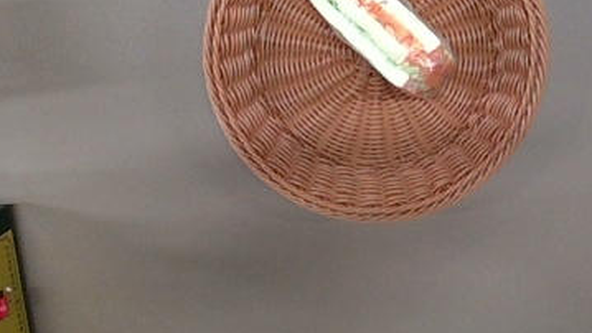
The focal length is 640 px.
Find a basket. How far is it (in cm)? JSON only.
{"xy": [365, 150], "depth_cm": 60.6}
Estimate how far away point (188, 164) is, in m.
0.622
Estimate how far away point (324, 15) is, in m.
0.531
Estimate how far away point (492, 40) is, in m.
0.580
